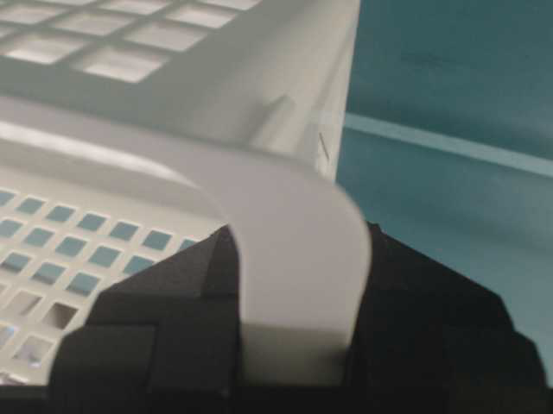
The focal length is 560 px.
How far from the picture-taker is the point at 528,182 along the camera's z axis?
44.0 cm

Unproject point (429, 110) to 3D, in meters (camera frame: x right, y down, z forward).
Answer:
(0.123, -0.082, 0.441)

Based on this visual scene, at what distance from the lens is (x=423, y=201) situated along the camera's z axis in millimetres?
478

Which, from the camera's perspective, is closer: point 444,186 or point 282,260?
point 282,260

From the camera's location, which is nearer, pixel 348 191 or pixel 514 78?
pixel 514 78

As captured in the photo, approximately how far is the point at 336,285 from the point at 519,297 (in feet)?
1.497

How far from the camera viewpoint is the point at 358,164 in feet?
1.584

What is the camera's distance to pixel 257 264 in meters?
0.085

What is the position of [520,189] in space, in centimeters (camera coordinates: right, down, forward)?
(19.6, -2.0, 44.5)

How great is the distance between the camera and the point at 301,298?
0.087 meters

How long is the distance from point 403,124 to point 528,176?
0.105 meters

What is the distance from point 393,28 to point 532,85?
4.31 inches

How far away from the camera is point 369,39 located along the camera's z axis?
1.417 ft

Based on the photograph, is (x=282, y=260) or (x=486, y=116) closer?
(x=282, y=260)

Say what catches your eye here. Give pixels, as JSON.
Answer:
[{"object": "basket", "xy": [217, 94]}]

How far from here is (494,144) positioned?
436mm

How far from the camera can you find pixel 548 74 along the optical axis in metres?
0.400
